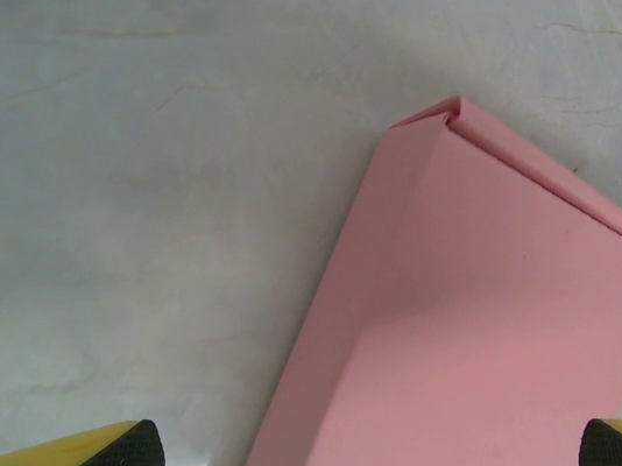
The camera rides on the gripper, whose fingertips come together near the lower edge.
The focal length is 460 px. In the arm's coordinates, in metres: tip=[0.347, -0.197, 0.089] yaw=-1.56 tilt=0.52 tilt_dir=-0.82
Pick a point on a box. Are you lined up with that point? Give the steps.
Box: pixel (489, 340)
Where the gripper would land: (333, 404)
Offset right in the picture ≈ 0.045 m
Offset up in the picture ≈ 0.012 m
Picture right, in the arm's axes = (cos(yaw), sin(yaw)) = (cos(-1.56), sin(-1.56)) = (0.011, -1.000)
Picture up, in the arm's axes = (-sin(yaw), cos(yaw)) = (1.000, 0.011)
Move = offset right × picture right + offset up × picture up = 0.045 × (0.011, -1.000) + 0.012 × (1.000, 0.011) = (0.012, -0.045) m
Goal = tip + move = (0.347, -0.197) + (0.012, -0.045) = (0.359, -0.242) m
Length of the move = √(0.012² + (-0.045)²) = 0.047 m
Lined up (within 0.02 m)? 0.047 ≥ 0.02, so no
